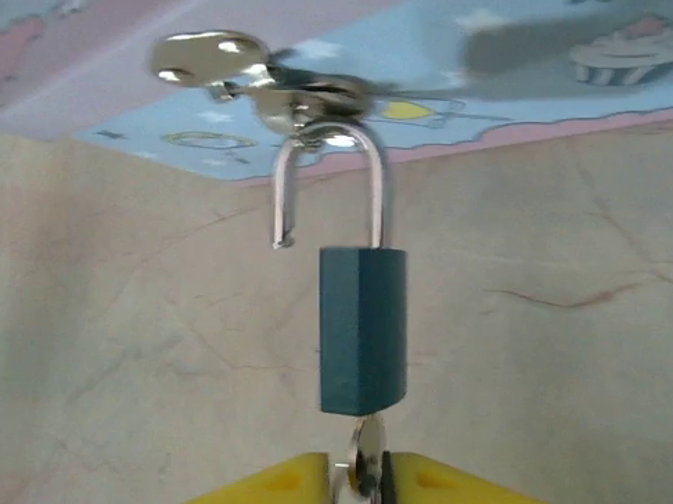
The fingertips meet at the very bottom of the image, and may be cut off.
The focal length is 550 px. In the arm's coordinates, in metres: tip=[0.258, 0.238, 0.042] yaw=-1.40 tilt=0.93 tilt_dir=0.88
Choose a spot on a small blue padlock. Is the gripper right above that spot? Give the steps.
Small blue padlock: at (363, 331)
Going straight down, the gripper lands at: (457, 460)
Error right in the picture ≈ 0.014 m (measured parallel to the ground, though from here the point appears left of the landing spot)
Error up in the picture ≈ 0.024 m
Picture right, in the arm's axes = (cos(yaw), sin(yaw)) = (cos(-1.40), sin(-1.40)) = (0.170, -0.985)
Picture up, in the arm's axes = (-sin(yaw), cos(yaw)) = (0.985, 0.170)
Move = error right × picture right + error up × picture up = 0.014 × (0.170, -0.985) + 0.024 × (0.985, 0.170) = (0.026, -0.010) m
Goal = tip + move = (0.258, 0.238) + (0.026, -0.010) = (0.284, 0.228) m
Distance to move = √(0.026² + (-0.010)²) = 0.028 m
Lined up (within 0.02 m)? 0.028 ≥ 0.02, so no
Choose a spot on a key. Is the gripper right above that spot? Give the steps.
Key: at (364, 453)
Going straight down, the gripper lands at: (457, 460)
Error right in the picture ≈ 0.006 m (measured parallel to the ground, though from here the point appears left of the landing spot)
Error up in the picture ≈ 0.006 m
Picture right, in the arm's axes = (cos(yaw), sin(yaw)) = (cos(-1.40), sin(-1.40)) = (0.170, -0.985)
Picture up, in the arm's axes = (-sin(yaw), cos(yaw)) = (0.985, 0.170)
Move = error right × picture right + error up × picture up = 0.006 × (0.170, -0.985) + 0.006 × (0.985, 0.170) = (0.007, -0.005) m
Goal = tip + move = (0.258, 0.238) + (0.007, -0.005) = (0.265, 0.233) m
Distance to move = √(0.007² + (-0.005)²) = 0.009 m
Lined up (within 0.02 m)? 0.009 < 0.02, so yes
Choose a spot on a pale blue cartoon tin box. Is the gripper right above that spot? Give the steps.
Pale blue cartoon tin box: at (495, 53)
Going straight down, the gripper lands at: (457, 460)
Error right in the picture ≈ 0.033 m
Error up in the picture ≈ 0.063 m
Picture right, in the arm's axes = (cos(yaw), sin(yaw)) = (cos(-1.40), sin(-1.40)) = (0.170, -0.985)
Picture up, in the arm's axes = (-sin(yaw), cos(yaw)) = (0.985, 0.170)
Move = error right × picture right + error up × picture up = 0.033 × (0.170, -0.985) + 0.063 × (0.985, 0.170) = (0.068, -0.022) m
Goal = tip + move = (0.258, 0.238) + (0.068, -0.022) = (0.326, 0.216) m
Distance to move = √(0.068² + (-0.022)²) = 0.071 m
Lined up (within 0.02 m)? 0.071 ≥ 0.02, so no
